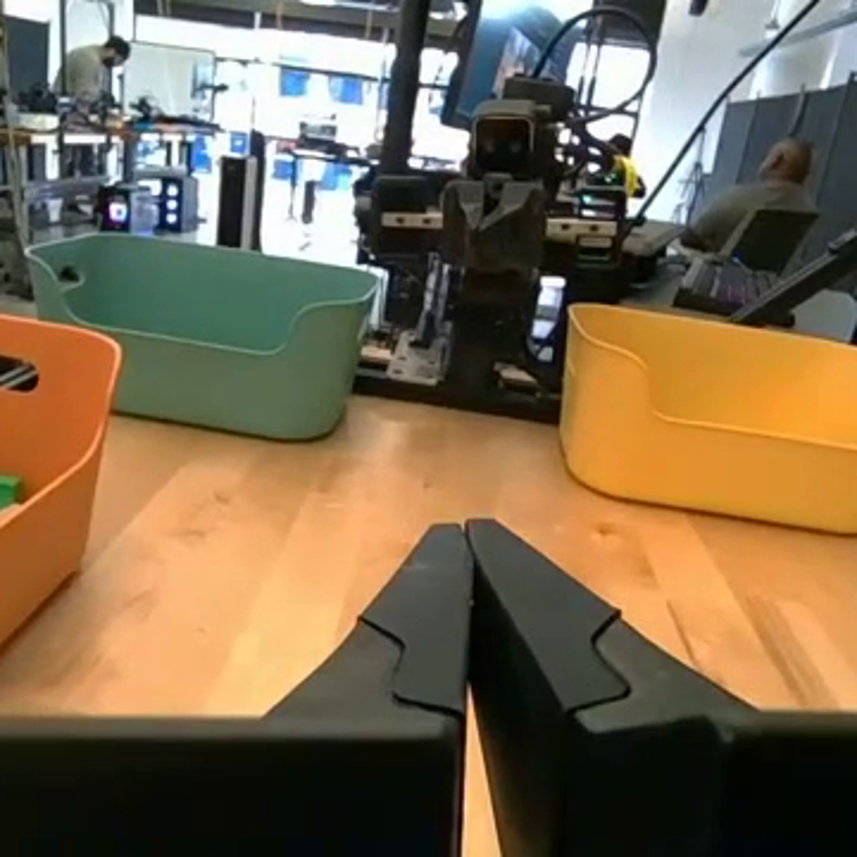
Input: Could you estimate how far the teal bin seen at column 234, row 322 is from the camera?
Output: 74 cm
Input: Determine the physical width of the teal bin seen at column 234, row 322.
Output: 25 cm
